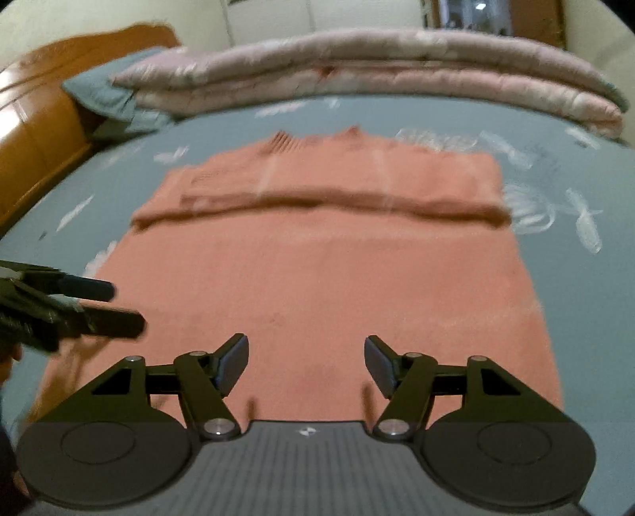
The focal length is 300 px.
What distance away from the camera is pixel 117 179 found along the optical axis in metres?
0.594

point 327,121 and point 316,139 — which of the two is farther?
point 327,121

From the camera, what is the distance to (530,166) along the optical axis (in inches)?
12.71

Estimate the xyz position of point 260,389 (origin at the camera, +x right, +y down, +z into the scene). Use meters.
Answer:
(-0.032, 0.076, 0.179)

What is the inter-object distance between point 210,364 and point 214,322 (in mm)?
137

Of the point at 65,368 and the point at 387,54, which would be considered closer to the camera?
the point at 65,368

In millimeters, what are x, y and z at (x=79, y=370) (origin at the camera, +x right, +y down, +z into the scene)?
(-224, 94, 208)

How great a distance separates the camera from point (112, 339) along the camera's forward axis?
22.8 centimetres

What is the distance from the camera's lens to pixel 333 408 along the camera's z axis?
0.163 metres

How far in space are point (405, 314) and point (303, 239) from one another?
12.1 centimetres

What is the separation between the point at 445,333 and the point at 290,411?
0.113m

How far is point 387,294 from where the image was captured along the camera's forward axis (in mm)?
214

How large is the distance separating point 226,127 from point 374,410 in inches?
28.61

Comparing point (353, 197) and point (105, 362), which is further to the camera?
point (353, 197)

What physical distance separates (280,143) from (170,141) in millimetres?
485

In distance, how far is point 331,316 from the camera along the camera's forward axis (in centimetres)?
20.9

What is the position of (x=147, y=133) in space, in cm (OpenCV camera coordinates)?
(-59.6, -50.7, 87.2)

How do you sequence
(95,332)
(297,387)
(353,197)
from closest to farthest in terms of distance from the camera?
(297,387) < (95,332) < (353,197)

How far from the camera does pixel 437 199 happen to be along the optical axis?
0.259m

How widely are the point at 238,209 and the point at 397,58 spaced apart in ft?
2.080

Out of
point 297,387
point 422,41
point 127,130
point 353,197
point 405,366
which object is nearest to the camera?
point 405,366

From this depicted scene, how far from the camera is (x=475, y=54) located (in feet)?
1.683

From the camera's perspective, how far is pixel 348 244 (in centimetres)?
25.9
